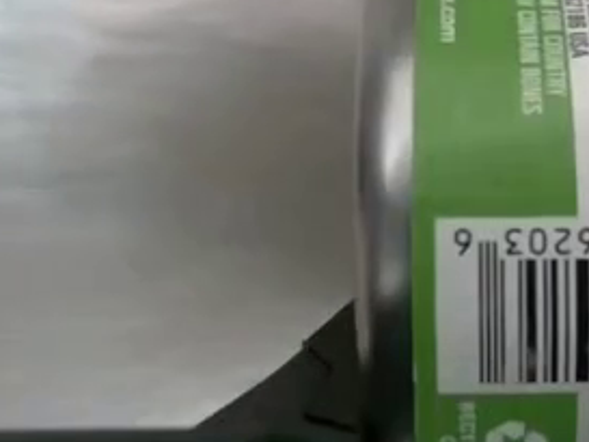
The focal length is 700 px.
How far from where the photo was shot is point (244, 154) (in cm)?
11.9

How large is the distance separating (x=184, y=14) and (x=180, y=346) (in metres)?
0.052

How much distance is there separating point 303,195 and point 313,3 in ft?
0.109

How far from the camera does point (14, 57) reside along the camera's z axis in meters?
0.102

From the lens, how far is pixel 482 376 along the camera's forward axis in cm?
5.5

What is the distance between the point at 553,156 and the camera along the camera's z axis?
0.178ft

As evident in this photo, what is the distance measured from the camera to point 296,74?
0.121 meters

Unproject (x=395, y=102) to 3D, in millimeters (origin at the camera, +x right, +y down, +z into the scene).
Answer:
(9, -10, 58)

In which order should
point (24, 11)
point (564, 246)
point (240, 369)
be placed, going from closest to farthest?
point (564, 246) < point (24, 11) < point (240, 369)

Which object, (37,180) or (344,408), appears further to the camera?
(37,180)

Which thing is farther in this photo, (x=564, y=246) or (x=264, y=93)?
(x=264, y=93)

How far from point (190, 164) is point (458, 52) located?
64 mm

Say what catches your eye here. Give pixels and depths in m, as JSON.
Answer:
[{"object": "barcode", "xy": [568, 242], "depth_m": 0.053}]

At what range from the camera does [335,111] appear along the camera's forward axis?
0.125 m

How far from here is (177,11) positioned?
111 mm

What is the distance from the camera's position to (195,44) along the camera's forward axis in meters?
0.112

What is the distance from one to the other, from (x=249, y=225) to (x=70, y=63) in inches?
1.44

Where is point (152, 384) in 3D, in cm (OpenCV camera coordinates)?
(-2.1, 2.5, 11.7)
